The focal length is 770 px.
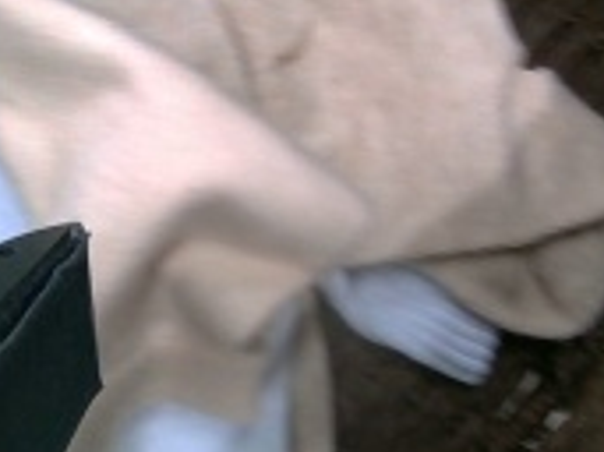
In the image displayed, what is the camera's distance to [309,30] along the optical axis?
0.184 metres

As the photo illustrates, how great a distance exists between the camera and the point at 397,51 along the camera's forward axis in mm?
178

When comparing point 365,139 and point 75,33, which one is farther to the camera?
point 365,139

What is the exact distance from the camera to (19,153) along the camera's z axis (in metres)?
0.141

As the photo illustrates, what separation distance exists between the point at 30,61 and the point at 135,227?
3.5 cm

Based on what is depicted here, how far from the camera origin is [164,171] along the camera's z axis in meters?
0.126

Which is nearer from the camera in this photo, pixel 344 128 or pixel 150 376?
pixel 150 376

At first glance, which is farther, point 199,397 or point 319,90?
point 319,90

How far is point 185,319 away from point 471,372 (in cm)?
7.5

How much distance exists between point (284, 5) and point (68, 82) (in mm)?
66

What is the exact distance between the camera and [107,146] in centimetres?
12.9

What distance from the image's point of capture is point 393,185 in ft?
0.589

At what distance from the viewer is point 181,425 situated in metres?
0.173

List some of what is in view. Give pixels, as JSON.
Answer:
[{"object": "beige cloth", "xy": [312, 125]}]

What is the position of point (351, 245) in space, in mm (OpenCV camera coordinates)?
(9, 3, 135)

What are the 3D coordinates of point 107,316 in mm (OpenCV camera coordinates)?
(-34, 16, 137)

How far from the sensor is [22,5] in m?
0.129
